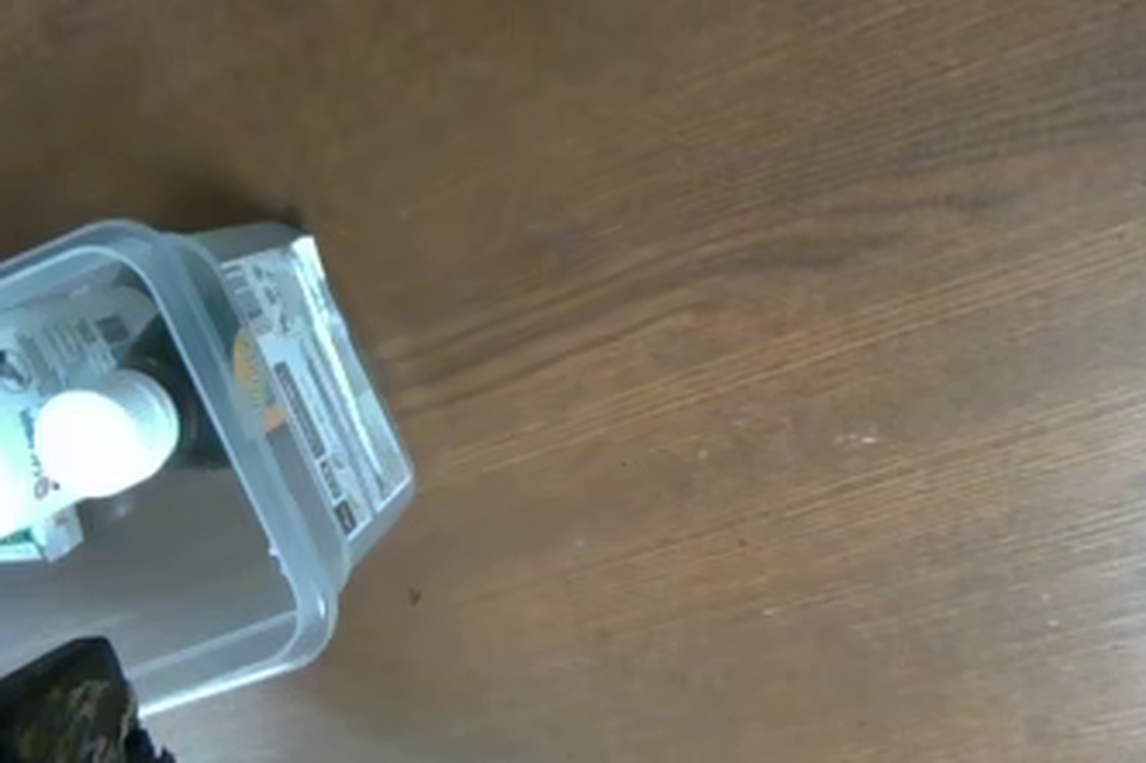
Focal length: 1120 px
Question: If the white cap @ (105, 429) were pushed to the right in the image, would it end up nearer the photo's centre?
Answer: Yes.

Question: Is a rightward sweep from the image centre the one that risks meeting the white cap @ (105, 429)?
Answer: No.

